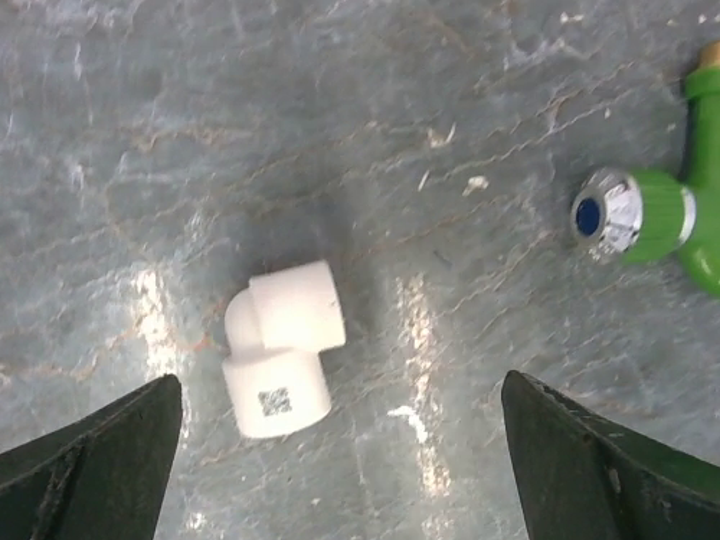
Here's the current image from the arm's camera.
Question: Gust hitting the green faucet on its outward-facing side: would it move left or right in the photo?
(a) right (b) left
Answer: b

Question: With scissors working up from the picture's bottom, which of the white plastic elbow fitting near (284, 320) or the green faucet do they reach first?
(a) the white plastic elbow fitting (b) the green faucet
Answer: a

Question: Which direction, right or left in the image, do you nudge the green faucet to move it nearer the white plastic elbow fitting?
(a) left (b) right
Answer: a

